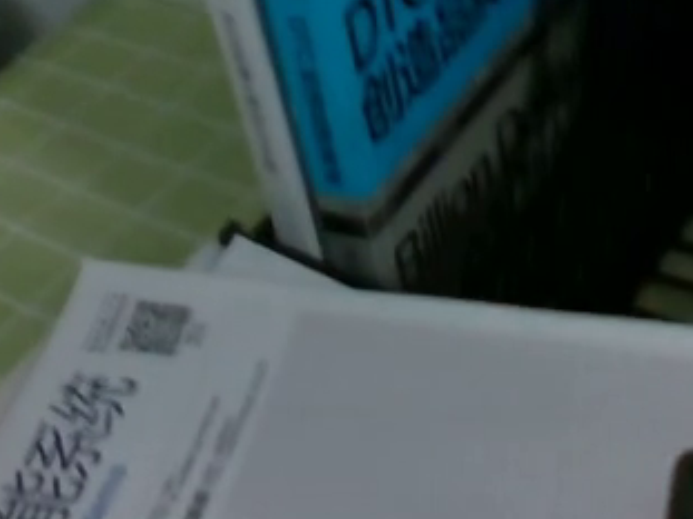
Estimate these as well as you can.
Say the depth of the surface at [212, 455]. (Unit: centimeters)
38 cm
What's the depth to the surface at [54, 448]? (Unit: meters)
0.40 m
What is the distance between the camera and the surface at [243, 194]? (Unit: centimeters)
65 cm
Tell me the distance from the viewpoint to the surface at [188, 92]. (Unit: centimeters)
72 cm
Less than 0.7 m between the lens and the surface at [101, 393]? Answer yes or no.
yes
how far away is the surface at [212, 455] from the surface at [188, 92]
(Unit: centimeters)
37 cm
